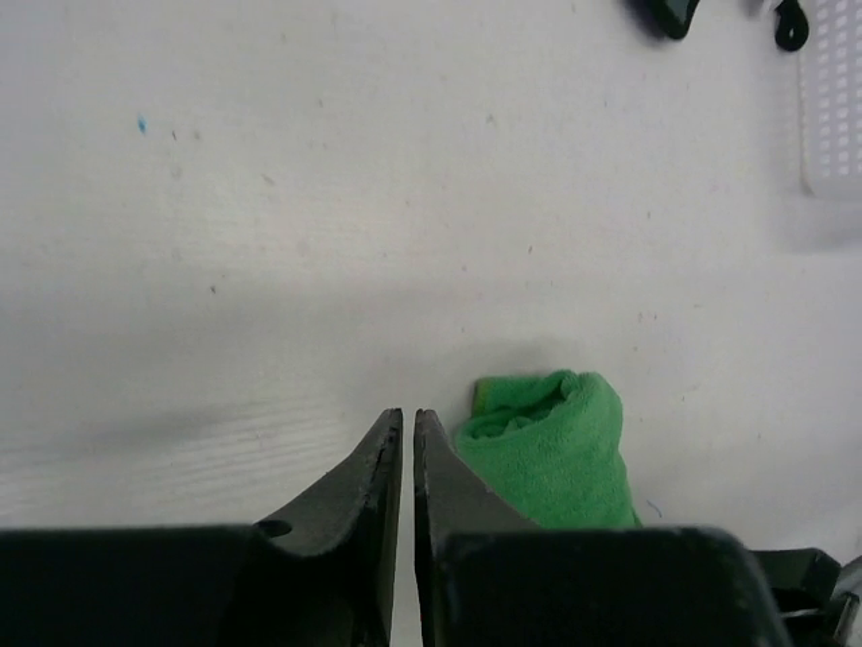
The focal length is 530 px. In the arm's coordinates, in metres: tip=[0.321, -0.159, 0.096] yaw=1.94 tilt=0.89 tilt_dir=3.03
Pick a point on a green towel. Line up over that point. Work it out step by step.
Green towel: pixel (540, 438)
Going straight down, the gripper lands at: (312, 368)
Gap right in the image ≈ 0.085 m
Gap up in the image ≈ -0.031 m
Image right, in the arm's axes = (cos(yaw), sin(yaw)) = (cos(1.94), sin(1.94)) = (-0.361, 0.933)
Image up, in the arm's axes = (-sin(yaw), cos(yaw)) = (-0.933, -0.361)
Move = gap right × image right + gap up × image up = 0.085 × (-0.361, 0.933) + (-0.031) × (-0.933, -0.361) = (-0.002, 0.090) m
New position = tip + move = (0.321, -0.159) + (-0.002, 0.090) = (0.319, -0.069) m
Distance to move = √((-0.002)² + 0.090²) = 0.090 m
Lined up before the move (within 0.02 m)? 0.090 ≥ 0.02, so no
